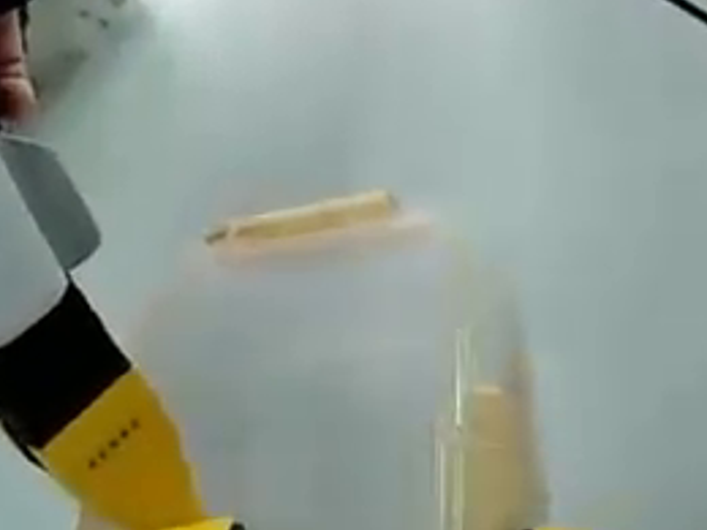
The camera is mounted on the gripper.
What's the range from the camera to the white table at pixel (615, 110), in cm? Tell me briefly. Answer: The white table at pixel (615, 110) appears at a camera distance of 24.4 centimetres.
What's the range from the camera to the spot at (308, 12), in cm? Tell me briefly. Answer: The spot at (308, 12) appears at a camera distance of 40.2 centimetres.
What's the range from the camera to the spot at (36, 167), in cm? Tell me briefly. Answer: The spot at (36, 167) appears at a camera distance of 10.8 centimetres.
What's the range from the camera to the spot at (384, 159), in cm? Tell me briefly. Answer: The spot at (384, 159) appears at a camera distance of 28.5 centimetres.
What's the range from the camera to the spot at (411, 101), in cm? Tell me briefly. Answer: The spot at (411, 101) appears at a camera distance of 30.1 centimetres.
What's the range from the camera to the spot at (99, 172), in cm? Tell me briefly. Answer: The spot at (99, 172) appears at a camera distance of 40.1 centimetres.
